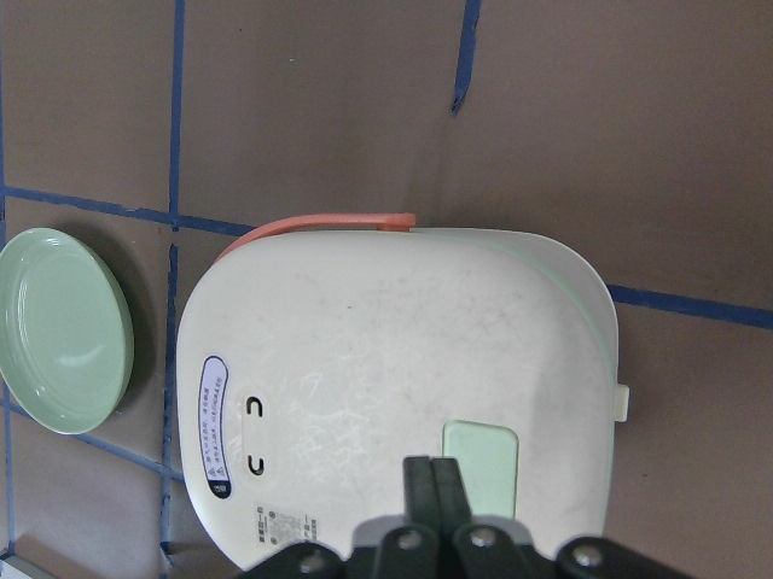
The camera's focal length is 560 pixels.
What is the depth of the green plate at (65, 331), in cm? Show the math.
Actual size ~ 20.0 cm
Opposite edges: (66, 234), (66, 433)
Size in pixels = 433 - 234 = 199 px
Depth = focal length * actual size / size in pixels = 560 * 20.0 / 199 = 56.3 cm
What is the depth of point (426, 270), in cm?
19.6
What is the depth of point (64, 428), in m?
0.553
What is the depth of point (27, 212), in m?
0.561
